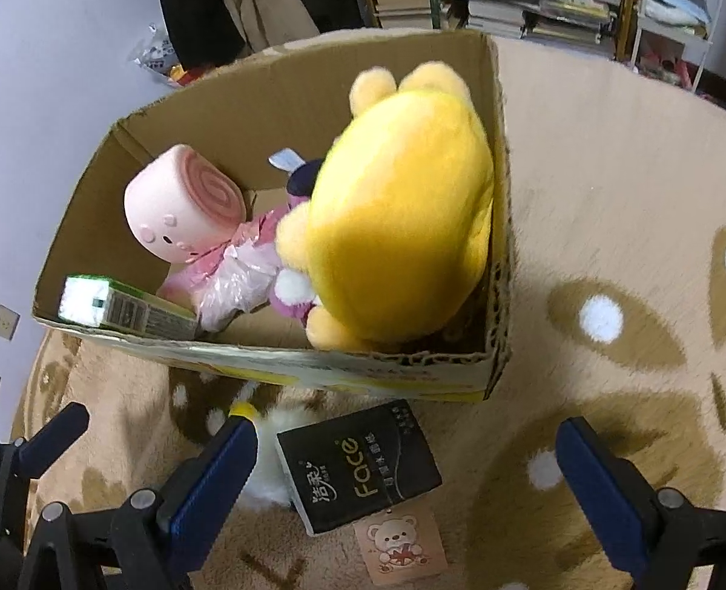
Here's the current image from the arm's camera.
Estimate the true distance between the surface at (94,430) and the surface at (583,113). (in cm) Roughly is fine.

Roughly 49cm in a straight line.

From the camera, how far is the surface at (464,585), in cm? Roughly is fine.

15cm.

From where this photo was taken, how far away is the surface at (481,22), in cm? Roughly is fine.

77cm.

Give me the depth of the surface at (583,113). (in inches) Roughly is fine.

The surface at (583,113) sits about 10in away.

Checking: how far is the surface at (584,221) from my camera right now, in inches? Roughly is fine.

Roughly 8in from the viewpoint.

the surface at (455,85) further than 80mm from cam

yes

